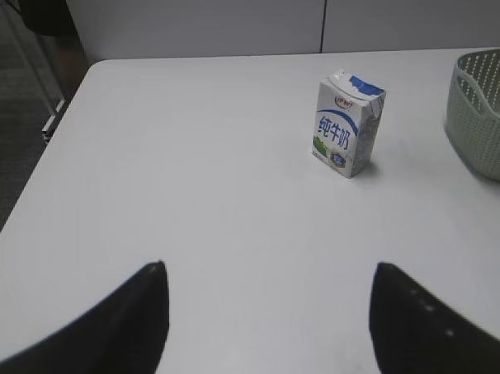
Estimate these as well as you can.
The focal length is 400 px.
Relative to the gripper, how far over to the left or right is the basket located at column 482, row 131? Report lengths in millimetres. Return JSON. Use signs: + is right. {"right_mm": 245}
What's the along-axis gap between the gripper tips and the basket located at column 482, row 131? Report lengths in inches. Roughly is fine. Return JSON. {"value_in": 14}
